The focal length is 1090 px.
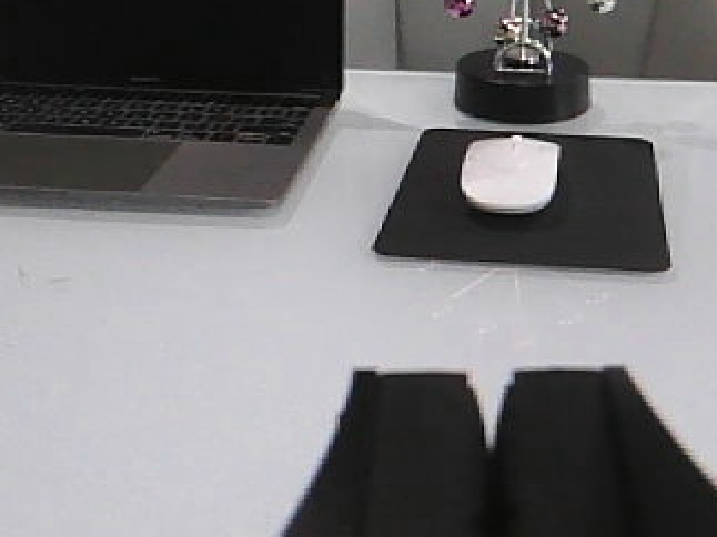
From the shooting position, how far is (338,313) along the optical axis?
544mm

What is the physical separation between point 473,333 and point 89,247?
226mm

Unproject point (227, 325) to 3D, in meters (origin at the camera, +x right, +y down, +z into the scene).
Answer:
(-0.062, 0.026, 0.538)

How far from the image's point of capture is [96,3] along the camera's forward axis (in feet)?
2.739

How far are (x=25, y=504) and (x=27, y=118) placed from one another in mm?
413

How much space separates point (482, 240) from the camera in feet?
1.992

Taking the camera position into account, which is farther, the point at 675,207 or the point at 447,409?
the point at 675,207

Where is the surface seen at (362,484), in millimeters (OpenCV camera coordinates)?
(1, 19, 99)

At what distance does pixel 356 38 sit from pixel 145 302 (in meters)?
0.506

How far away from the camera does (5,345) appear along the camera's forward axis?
0.530m

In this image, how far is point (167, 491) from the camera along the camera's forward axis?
430 mm

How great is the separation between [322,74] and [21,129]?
0.214m

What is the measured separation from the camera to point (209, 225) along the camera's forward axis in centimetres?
63.9

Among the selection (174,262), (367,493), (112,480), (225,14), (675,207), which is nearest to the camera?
(367,493)

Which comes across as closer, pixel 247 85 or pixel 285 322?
pixel 285 322

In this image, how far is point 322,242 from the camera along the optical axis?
24.22 inches

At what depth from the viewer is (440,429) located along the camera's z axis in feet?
0.353

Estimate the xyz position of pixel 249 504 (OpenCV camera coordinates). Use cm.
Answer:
(-3.9, 8.6, 42.2)

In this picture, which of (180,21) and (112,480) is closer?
(112,480)

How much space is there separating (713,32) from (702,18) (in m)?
0.017

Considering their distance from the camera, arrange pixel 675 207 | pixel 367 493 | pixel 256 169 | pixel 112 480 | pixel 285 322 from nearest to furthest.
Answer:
pixel 367 493, pixel 112 480, pixel 285 322, pixel 675 207, pixel 256 169

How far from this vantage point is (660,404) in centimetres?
46.8

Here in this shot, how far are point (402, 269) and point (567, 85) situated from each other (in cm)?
27.4
